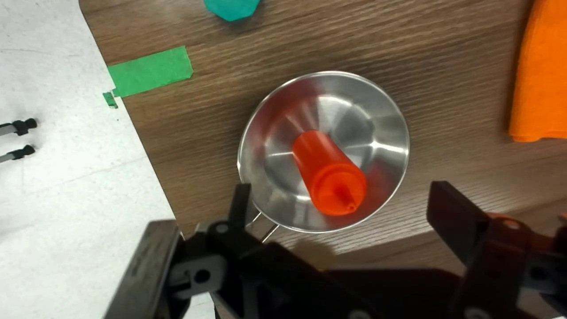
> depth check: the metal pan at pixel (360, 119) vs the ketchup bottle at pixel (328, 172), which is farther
The metal pan
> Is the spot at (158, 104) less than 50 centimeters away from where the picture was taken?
Yep
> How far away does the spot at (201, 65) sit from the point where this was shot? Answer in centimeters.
24.8 centimeters
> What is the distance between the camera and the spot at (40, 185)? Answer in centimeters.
99.5 centimeters
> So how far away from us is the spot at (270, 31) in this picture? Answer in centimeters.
24.3 centimeters
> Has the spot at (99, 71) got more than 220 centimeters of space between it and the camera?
Nope
